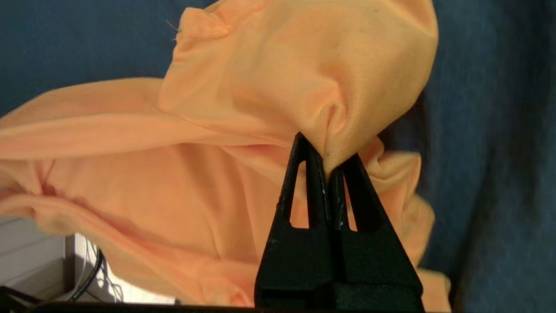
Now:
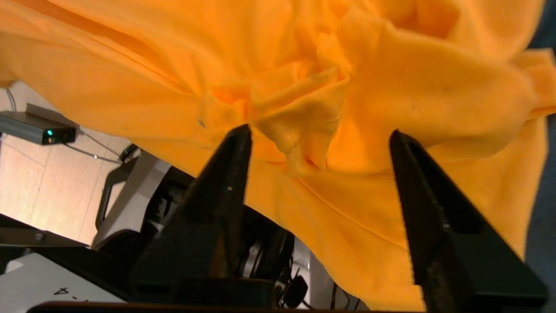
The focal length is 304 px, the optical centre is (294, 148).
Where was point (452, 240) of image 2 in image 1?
on the gripper
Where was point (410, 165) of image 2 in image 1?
on the gripper
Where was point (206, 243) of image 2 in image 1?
on the gripper
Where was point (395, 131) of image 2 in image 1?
on the gripper
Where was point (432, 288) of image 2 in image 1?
on the gripper
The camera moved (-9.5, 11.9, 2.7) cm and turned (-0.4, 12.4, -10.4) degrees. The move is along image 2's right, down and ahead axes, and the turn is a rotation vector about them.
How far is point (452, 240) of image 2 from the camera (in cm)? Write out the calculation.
In image 1: it moves with the camera, so can't triangulate
Depth: about 7.6 cm
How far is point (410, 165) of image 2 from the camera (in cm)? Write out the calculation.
In image 1: it moves with the camera, so can't triangulate
Depth: about 10.0 cm
